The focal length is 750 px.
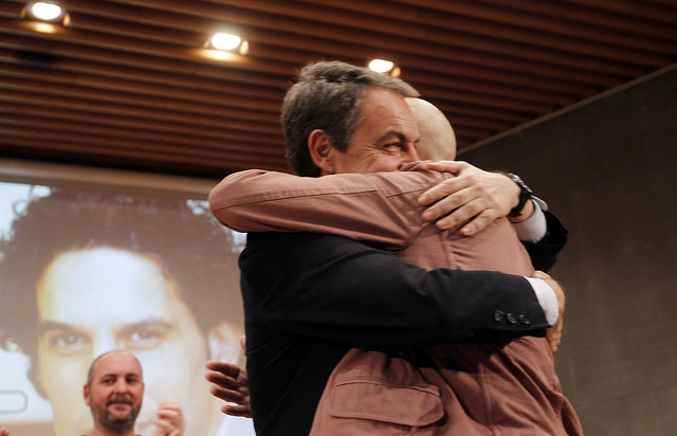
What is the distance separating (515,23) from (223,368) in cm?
373

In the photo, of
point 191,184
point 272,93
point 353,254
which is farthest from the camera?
point 191,184

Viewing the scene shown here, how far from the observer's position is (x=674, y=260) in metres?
5.07

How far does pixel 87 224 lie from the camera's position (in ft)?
20.5

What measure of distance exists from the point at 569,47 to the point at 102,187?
3864mm

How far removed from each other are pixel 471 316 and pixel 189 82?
4.39 meters

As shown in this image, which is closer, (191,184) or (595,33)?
(595,33)

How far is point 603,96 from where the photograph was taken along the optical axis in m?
5.64

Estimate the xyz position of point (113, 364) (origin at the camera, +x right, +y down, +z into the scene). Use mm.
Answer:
(-1448, 944, 4855)

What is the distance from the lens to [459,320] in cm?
117

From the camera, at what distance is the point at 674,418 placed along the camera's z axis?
15.8 feet

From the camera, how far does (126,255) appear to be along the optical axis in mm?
6305

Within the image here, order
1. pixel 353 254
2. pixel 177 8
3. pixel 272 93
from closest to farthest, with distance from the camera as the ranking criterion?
pixel 353 254
pixel 177 8
pixel 272 93

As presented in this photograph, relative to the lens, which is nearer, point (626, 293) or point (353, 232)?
point (353, 232)

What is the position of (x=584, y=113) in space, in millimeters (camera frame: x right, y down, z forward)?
(1872, -793, 5734)

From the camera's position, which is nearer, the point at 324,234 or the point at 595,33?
the point at 324,234

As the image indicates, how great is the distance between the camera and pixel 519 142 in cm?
611

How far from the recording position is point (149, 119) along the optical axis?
567cm

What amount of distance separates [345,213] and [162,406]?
2747 mm

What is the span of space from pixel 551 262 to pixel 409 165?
0.44 m

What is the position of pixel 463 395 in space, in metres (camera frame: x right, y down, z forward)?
(0.21, 0.29, 1.24)

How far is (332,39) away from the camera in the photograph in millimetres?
4980

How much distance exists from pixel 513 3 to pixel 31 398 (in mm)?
4407
